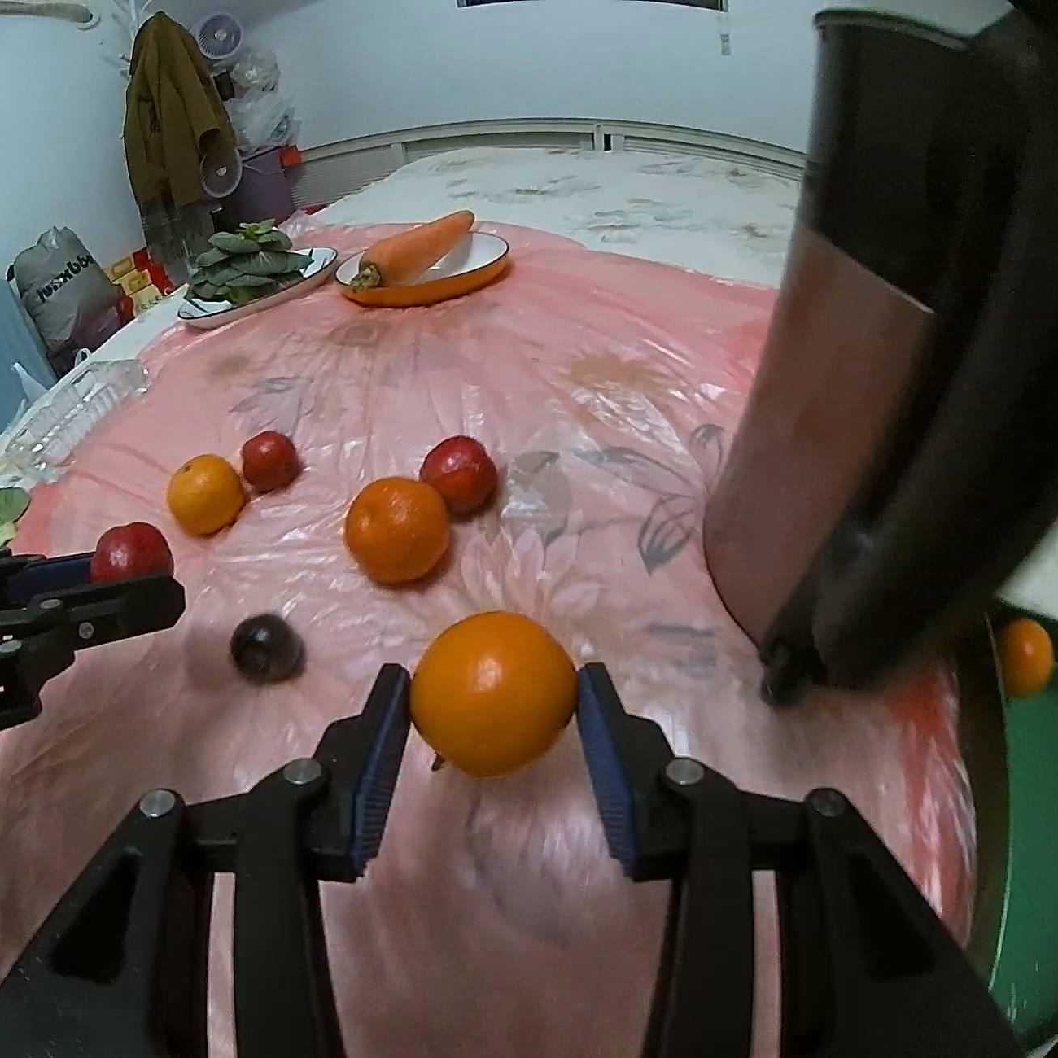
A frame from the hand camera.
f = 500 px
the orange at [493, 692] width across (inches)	1.5
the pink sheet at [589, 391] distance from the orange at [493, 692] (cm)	22.1
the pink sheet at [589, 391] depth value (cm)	27.8
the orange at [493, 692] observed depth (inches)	4.0
